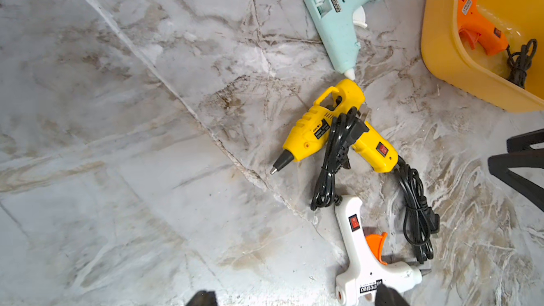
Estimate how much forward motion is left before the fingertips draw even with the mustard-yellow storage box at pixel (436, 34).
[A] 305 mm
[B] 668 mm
[A] 305 mm
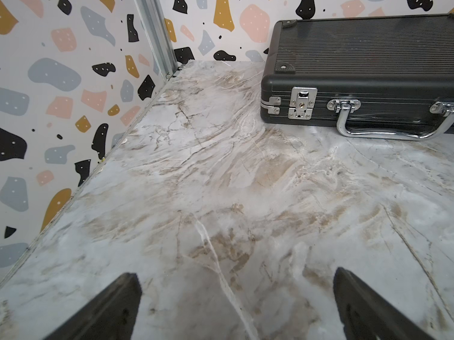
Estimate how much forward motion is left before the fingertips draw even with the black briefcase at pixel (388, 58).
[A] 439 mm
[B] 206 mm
[B] 206 mm
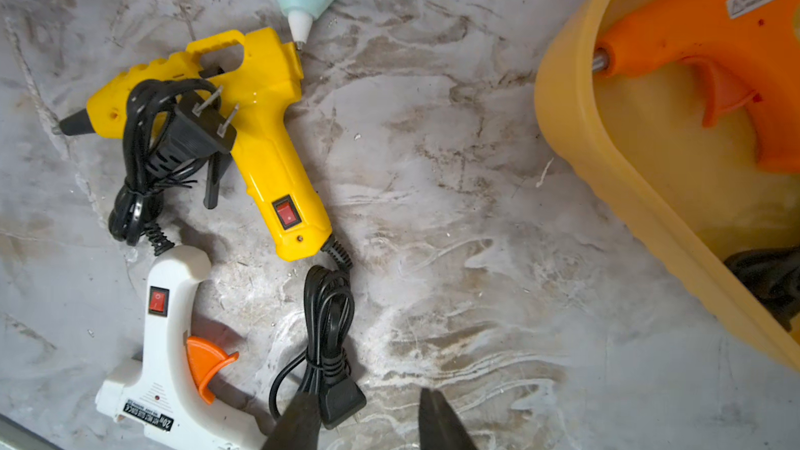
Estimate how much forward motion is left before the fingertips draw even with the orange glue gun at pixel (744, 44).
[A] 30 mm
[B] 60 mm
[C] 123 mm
[C] 123 mm
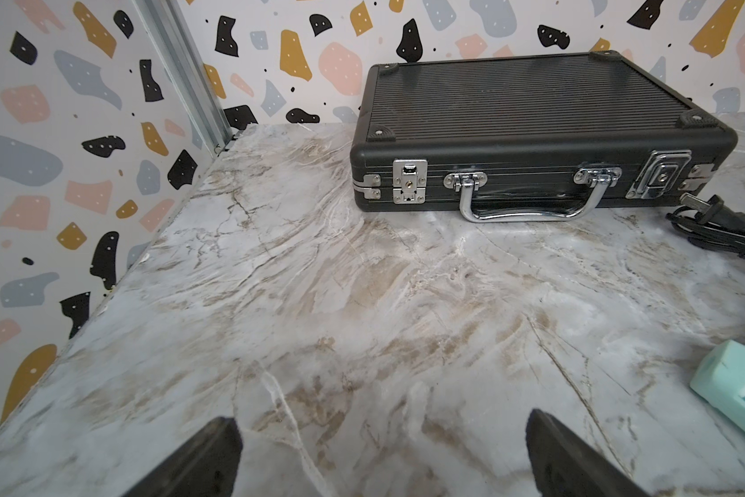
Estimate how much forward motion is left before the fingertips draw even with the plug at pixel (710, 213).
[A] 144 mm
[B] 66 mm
[A] 144 mm
